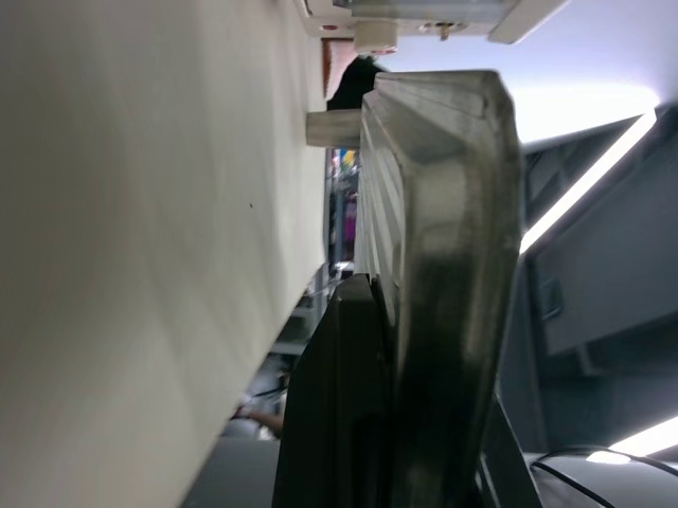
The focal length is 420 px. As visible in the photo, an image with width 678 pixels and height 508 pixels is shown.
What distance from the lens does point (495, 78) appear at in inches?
2.50

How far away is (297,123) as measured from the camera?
1.205ft

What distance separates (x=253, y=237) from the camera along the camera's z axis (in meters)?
0.24

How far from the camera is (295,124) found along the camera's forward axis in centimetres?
36.1

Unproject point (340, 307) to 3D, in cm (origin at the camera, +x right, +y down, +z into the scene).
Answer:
(0.0, 0.9, 7.1)

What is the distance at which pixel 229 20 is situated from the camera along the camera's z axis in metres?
0.19

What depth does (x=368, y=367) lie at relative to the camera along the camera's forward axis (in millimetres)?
62

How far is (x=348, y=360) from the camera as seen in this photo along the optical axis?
6.3cm

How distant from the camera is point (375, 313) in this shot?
7.0 cm

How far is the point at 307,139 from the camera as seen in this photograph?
433mm
